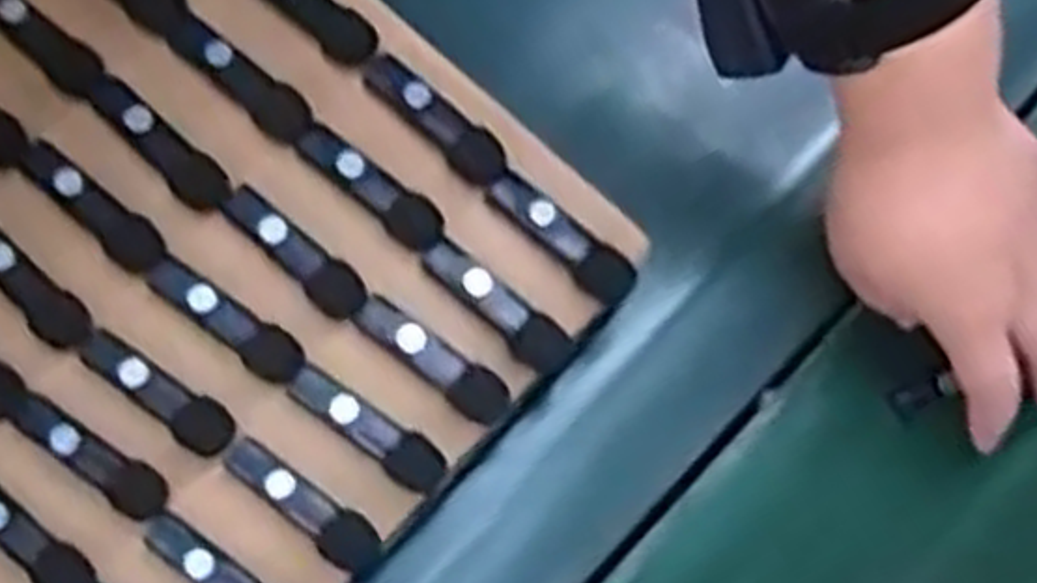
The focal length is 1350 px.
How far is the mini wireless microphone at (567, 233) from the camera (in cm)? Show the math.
Edges: (490, 183), (629, 292)
Real size across the view ≈ 6.7 cm
Size in pixels = √((629 − 490)² + (292 − 183)²) = 177 px
Distance from the camera = focal length × real size / size in pixels = 1350 × 6.7 / 177 = 51.1 cm
